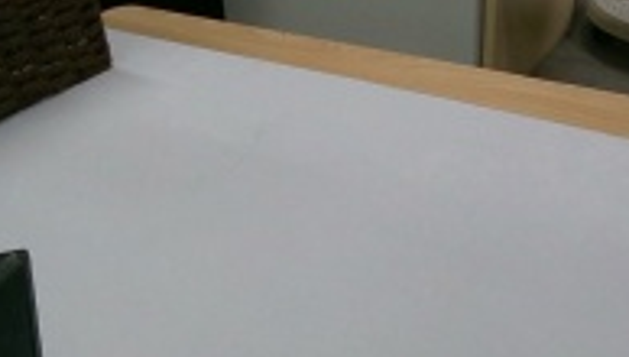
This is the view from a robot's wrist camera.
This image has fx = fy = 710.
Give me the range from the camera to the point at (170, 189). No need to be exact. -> approx. 42 cm
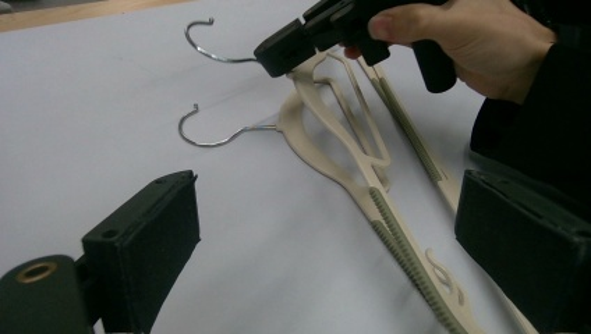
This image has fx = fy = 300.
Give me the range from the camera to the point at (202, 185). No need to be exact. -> approx. 21 cm
